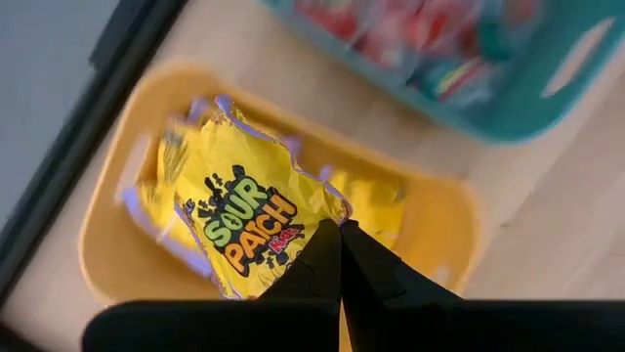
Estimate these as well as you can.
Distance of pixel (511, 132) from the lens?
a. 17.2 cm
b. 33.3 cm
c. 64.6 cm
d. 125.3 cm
a. 17.2 cm

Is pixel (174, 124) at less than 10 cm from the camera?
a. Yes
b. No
b. No

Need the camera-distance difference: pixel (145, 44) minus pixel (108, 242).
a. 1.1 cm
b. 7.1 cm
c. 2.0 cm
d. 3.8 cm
d. 3.8 cm

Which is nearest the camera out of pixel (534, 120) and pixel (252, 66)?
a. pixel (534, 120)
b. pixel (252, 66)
a. pixel (534, 120)

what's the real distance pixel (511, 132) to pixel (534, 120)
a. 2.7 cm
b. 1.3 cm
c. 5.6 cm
b. 1.3 cm

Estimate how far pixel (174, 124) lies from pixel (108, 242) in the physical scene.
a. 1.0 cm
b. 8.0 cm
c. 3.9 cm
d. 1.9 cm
b. 8.0 cm

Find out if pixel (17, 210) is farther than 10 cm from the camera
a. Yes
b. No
a. Yes

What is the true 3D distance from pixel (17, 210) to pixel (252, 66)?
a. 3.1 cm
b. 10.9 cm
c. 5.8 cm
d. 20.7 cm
d. 20.7 cm

